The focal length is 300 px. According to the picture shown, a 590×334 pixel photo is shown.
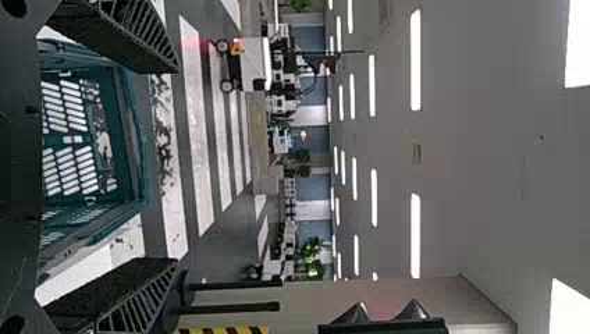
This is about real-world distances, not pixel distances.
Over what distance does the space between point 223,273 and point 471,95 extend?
11.709 feet

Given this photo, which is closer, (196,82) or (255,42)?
(196,82)

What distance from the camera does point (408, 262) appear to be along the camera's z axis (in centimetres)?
460.7

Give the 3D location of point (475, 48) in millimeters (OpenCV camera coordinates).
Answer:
(1602, -1048, 2663)

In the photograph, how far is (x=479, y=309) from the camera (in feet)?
8.144

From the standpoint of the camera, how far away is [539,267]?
80.19 inches

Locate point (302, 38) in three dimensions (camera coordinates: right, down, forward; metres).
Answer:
(0.336, -5.725, 13.521)

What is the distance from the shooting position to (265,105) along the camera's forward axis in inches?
324.58

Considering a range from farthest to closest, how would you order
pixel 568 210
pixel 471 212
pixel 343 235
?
1. pixel 343 235
2. pixel 471 212
3. pixel 568 210

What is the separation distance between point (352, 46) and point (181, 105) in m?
6.631

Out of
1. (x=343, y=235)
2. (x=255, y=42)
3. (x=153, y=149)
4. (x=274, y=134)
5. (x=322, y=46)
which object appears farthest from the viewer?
(x=322, y=46)

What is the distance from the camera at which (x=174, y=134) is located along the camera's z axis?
2.692m

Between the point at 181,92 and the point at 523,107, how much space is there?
2.827m

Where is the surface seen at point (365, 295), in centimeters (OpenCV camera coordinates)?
(65.8, 122.4, 282.2)

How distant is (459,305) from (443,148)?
161.2cm

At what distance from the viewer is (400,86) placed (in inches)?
183.95

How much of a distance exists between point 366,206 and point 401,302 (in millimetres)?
4786

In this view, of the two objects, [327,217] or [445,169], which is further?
[327,217]

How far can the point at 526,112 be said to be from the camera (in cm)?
208.7

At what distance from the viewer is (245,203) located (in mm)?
5773

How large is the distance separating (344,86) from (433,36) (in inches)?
252.61

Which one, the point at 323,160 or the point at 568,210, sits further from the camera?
the point at 323,160

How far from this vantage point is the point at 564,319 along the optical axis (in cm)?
186.4
